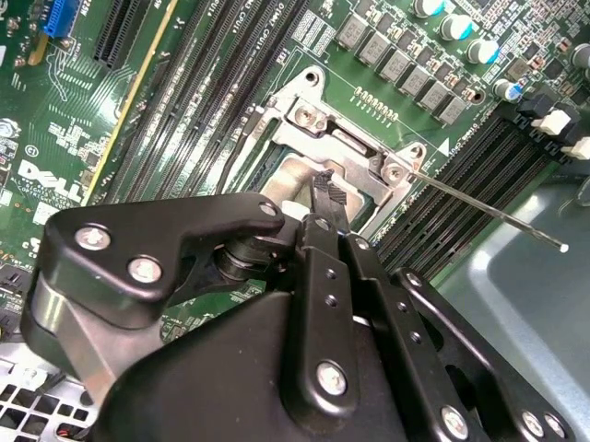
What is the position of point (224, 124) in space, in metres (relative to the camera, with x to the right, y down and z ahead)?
(-0.028, -0.038, 0.149)

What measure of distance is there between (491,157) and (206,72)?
125mm

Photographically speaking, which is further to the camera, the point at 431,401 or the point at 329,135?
the point at 329,135

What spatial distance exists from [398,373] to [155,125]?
125mm

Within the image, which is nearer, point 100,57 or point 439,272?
point 100,57

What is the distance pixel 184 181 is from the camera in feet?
0.522

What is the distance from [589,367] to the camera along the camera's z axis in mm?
127

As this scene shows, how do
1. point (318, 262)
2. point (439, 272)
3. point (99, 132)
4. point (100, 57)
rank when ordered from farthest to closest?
point (439, 272) → point (99, 132) → point (100, 57) → point (318, 262)

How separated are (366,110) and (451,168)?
49 millimetres

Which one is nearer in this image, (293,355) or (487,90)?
(293,355)

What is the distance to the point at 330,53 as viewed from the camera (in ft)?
0.456

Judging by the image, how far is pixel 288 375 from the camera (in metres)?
0.066

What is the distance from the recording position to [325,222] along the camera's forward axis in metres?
0.127

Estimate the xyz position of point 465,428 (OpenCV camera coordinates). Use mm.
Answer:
(32, 39, 67)

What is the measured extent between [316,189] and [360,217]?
3.5 centimetres

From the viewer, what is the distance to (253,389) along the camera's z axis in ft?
0.208

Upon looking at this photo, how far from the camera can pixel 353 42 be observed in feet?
0.430

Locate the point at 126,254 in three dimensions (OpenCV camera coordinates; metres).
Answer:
(-0.033, 0.007, 0.071)

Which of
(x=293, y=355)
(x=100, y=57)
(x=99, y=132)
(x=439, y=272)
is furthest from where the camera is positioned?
(x=439, y=272)

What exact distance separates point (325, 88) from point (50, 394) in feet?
0.823

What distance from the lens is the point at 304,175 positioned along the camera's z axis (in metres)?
0.156

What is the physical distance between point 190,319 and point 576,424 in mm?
172

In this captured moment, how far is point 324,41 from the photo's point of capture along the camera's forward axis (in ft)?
0.449
